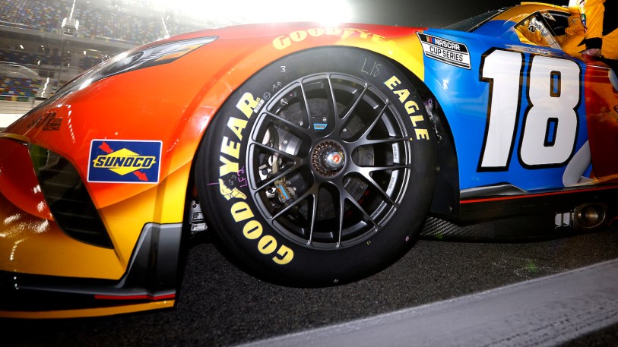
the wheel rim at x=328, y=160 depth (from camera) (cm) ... 119.6
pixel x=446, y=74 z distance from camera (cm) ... 130.7
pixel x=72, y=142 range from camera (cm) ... 101.0
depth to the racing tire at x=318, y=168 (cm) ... 118.9
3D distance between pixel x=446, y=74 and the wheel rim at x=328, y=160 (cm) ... 46.1
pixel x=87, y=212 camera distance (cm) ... 98.6
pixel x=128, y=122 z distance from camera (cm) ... 103.4
